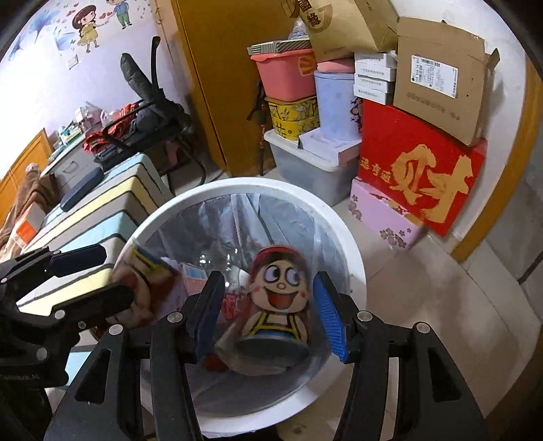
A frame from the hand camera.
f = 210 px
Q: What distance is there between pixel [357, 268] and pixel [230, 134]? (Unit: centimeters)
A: That's roughly 86.6 cm.
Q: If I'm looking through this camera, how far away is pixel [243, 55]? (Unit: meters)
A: 0.623 m.
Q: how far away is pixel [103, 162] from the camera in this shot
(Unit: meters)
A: Roughly 0.715 m from the viewpoint.
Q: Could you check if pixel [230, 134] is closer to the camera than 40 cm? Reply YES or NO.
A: NO
